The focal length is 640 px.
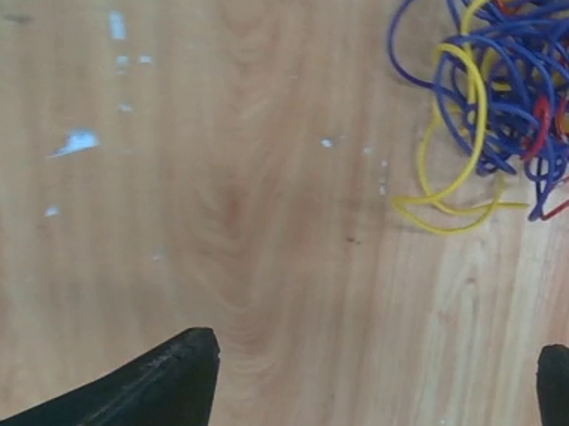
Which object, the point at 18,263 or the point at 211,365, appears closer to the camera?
the point at 211,365

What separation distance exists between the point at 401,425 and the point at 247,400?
6.4 cm

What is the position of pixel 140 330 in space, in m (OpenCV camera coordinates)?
(-0.055, 0.046, 0.256)

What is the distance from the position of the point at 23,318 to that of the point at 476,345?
0.18m

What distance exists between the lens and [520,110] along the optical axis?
0.17 metres

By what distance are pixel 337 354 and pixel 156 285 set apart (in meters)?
0.07

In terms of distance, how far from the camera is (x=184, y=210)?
242 mm

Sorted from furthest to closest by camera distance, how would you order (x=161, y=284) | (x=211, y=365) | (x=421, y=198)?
(x=161, y=284), (x=421, y=198), (x=211, y=365)

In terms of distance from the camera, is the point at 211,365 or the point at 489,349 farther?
the point at 489,349

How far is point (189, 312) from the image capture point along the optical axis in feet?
0.83

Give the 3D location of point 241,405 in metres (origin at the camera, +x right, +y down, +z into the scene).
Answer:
(-0.017, 0.079, 0.260)

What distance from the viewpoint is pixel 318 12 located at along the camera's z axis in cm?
22.0

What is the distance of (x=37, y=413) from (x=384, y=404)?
18.0cm

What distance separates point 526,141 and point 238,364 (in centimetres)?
14.1

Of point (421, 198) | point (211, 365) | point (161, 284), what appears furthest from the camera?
point (161, 284)

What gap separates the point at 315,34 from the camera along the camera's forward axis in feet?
0.73

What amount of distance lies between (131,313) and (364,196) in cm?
10.0

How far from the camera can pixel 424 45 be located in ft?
0.72

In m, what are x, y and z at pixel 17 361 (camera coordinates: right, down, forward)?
(-0.104, 0.059, 0.264)

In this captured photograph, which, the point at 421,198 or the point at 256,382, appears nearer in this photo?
the point at 421,198

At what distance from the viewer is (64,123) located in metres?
0.24

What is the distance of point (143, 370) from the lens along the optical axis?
11.8 cm

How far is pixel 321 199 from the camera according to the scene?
0.23m
